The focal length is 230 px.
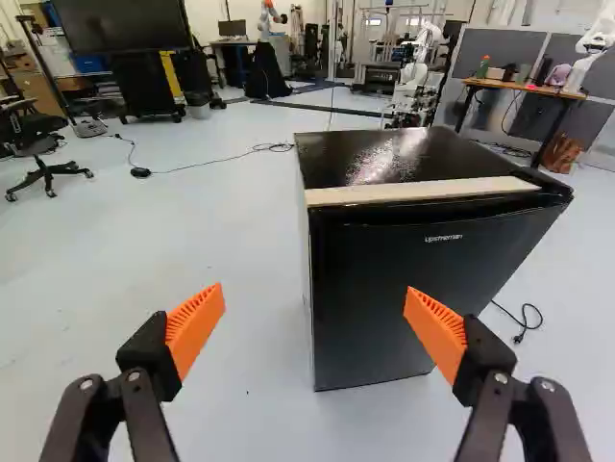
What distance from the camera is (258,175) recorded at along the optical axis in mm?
2178

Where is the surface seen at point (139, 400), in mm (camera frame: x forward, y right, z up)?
(92, -73, -66)

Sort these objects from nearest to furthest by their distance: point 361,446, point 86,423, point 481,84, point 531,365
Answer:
point 86,423 < point 361,446 < point 531,365 < point 481,84

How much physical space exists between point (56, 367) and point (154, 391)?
1306 mm

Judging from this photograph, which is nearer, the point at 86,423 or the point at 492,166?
the point at 86,423

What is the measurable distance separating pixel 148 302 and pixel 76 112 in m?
4.55

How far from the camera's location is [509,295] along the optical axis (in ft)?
3.90

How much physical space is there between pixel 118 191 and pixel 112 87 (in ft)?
11.11

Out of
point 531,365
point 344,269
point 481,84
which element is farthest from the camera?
point 481,84

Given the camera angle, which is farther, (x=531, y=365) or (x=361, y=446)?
(x=531, y=365)

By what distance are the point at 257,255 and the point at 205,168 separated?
4.688ft

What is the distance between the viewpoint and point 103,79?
147.29 inches

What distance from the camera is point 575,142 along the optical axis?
7.116 feet

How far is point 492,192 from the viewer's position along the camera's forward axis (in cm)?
39.9

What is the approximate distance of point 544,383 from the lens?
3.90 inches

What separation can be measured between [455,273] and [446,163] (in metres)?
0.24

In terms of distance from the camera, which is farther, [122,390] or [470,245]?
[470,245]

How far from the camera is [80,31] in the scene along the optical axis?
244.0cm

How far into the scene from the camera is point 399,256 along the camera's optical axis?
0.42 metres

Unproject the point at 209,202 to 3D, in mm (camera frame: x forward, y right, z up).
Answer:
(1808, -843, 299)

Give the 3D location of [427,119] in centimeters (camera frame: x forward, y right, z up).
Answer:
(268.4, 130.0, 142.1)

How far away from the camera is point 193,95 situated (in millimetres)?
3487

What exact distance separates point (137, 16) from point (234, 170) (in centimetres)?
218.8
